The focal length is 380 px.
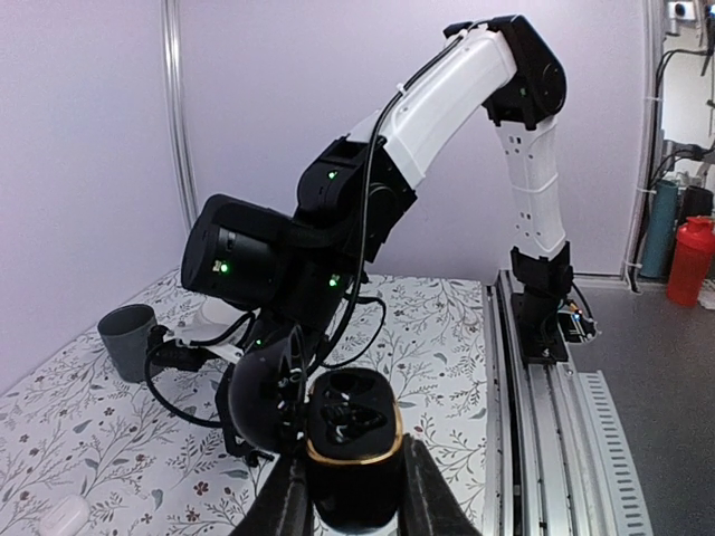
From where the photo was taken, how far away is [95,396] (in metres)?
0.44

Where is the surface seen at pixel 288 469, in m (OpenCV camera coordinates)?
(-0.014, 0.043, 0.070)

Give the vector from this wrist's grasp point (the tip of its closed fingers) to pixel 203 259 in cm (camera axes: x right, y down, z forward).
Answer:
(-9.2, -5.4, 12.8)

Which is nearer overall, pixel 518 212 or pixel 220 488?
pixel 220 488

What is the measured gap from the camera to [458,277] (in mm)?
798

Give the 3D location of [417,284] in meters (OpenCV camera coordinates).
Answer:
(0.122, 0.041, 0.729)

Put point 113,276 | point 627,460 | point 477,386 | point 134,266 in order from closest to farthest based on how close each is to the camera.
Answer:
point 627,460 < point 477,386 < point 113,276 < point 134,266

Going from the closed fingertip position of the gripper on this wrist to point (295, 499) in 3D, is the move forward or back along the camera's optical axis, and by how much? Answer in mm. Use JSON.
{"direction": "back", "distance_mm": 31}

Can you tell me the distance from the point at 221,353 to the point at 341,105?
0.58 meters

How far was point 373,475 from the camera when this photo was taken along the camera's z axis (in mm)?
71

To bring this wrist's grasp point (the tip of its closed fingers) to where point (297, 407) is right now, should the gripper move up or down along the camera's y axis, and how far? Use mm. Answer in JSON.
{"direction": "up", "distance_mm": 20}

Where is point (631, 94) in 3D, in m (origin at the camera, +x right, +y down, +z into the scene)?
(0.529, -0.322, 0.544)

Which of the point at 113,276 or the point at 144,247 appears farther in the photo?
the point at 144,247

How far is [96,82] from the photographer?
575 mm

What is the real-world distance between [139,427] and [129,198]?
51.3cm

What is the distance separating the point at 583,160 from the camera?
2.054 ft

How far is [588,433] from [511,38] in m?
0.42

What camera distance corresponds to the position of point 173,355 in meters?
0.28

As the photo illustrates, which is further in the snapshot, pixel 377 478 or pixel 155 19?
pixel 155 19

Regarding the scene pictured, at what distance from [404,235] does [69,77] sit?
0.75 metres

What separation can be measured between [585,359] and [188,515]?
536mm

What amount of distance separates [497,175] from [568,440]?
50.8cm

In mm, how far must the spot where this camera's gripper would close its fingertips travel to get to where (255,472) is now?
319

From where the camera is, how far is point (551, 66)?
321 millimetres

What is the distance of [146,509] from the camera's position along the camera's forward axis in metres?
0.29

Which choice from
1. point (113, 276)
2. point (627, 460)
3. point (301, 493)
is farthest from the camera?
point (113, 276)

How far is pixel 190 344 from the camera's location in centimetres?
28.6
